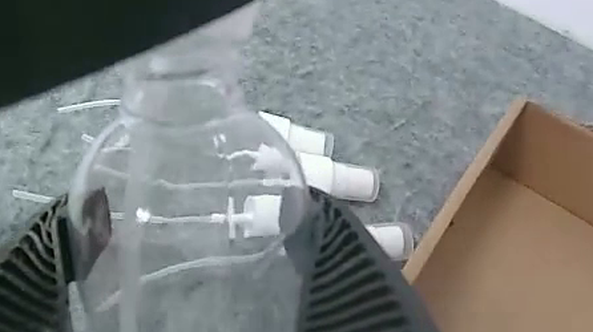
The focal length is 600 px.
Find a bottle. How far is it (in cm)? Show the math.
Location: (190, 283)
Edges: (68, 206), (309, 206)
Apparent size = 309 - 68 = 241 px
Actual size ~ 4.4 cm
Depth = focal length * actual size / apparent size = 600 * 4.4 / 241 = 11.0 cm
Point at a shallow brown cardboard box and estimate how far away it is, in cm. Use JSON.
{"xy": [521, 270], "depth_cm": 28.4}
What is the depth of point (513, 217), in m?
0.30
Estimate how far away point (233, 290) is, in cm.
10.7
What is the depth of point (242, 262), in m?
0.11
